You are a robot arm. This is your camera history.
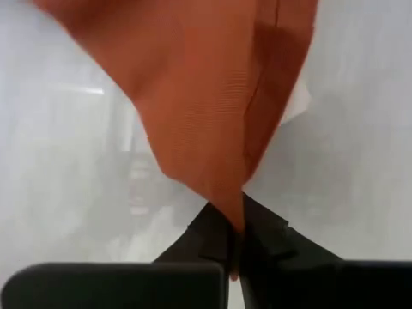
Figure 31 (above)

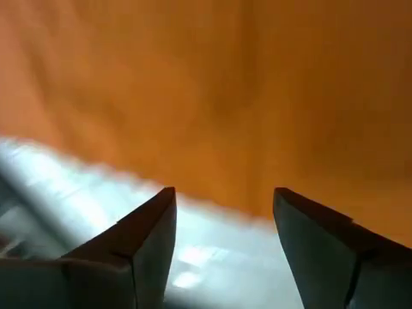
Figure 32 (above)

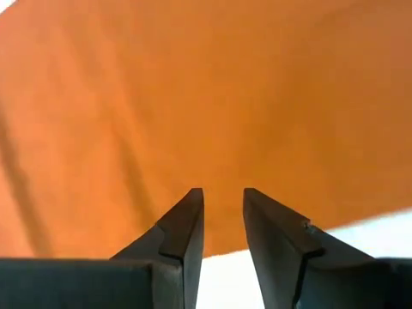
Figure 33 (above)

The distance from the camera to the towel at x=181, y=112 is 18.3 centimetres.
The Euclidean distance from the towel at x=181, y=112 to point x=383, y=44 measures 11.6 centimetres.
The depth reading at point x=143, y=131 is 19.3 centimetres.
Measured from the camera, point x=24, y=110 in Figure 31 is 12.8 centimetres away.
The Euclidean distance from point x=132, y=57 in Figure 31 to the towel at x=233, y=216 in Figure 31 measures 8.3 centimetres.
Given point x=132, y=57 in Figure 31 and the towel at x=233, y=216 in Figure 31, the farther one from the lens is point x=132, y=57 in Figure 31.
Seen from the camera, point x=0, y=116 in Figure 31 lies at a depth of 12.9 centimetres.
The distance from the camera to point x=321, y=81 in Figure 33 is 15.2 centimetres.
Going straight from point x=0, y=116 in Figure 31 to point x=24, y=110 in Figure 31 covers 1.2 centimetres.
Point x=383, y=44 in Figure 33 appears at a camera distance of 14.0 centimetres.
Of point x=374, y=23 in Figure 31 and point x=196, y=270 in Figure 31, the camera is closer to point x=196, y=270 in Figure 31.
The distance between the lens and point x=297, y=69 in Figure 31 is 12.4 centimetres.
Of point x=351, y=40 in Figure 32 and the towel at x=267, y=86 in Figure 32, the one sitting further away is the towel at x=267, y=86 in Figure 32.
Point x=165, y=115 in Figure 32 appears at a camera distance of 15.3 centimetres.
